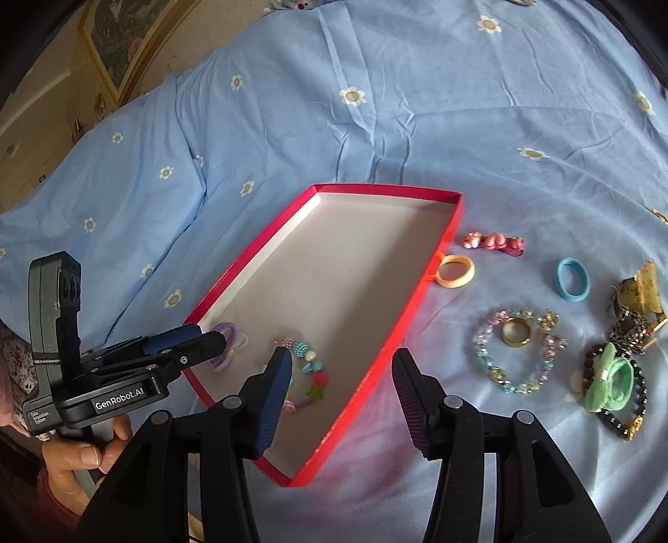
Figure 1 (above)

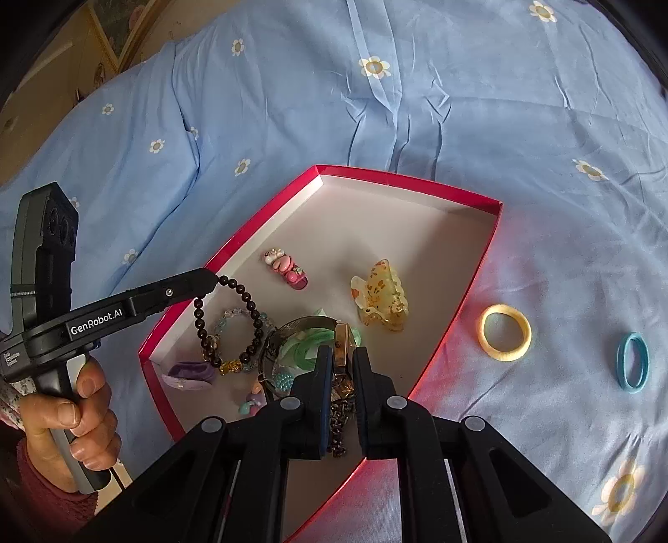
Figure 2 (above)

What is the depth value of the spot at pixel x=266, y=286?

22 centimeters.

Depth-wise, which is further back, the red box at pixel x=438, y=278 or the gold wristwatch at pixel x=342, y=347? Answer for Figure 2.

The red box.

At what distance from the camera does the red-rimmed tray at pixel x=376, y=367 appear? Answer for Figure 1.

15 centimeters.

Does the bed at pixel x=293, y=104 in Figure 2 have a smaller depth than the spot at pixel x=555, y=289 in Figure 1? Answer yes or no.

No.

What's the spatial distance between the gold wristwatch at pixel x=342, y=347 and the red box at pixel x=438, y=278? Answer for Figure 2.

10 centimeters.

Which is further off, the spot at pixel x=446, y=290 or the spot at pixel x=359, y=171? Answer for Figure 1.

The spot at pixel x=359, y=171.

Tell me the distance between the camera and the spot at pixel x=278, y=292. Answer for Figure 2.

22 centimeters.

